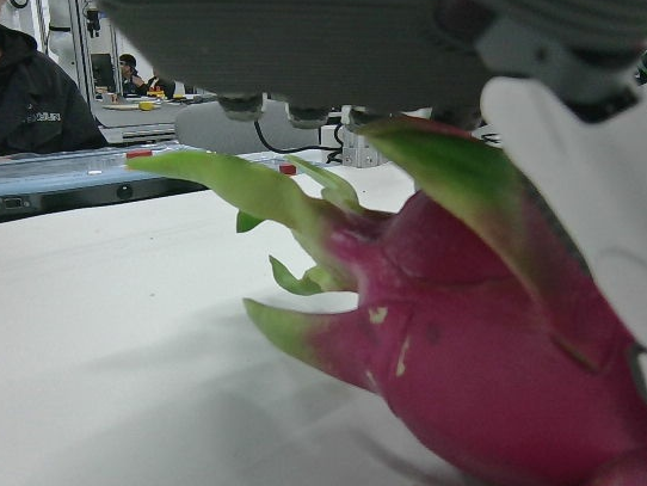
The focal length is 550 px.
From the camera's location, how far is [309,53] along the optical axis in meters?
0.09

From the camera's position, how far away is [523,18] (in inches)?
2.67

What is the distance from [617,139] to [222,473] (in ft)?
0.50

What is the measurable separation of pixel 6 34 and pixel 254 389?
51.46 inches

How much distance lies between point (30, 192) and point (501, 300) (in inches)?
21.24

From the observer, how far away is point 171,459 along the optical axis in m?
0.18

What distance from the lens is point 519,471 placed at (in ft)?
0.44

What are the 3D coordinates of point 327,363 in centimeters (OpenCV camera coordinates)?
(0.1, 3.7, 16.9)

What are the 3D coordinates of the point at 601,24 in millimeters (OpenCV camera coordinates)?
(33, -26, 66)

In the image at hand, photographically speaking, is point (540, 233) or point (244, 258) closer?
point (540, 233)

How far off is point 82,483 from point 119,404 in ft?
0.14

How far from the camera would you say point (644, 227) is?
72 mm

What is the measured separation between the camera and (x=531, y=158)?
80mm

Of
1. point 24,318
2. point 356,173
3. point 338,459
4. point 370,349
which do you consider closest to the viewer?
point 370,349

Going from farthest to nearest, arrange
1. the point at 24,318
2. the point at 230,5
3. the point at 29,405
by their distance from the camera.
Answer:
the point at 24,318, the point at 29,405, the point at 230,5

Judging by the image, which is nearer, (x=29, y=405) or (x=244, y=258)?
(x=29, y=405)

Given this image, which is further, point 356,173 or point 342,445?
point 356,173

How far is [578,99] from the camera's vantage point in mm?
73

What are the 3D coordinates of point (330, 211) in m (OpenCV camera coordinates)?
(0.002, -0.010, 0.184)

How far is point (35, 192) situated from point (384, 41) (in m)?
0.55

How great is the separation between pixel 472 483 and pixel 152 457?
0.335ft

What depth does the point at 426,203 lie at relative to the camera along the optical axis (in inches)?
5.72

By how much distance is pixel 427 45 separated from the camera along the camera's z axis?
0.09 m
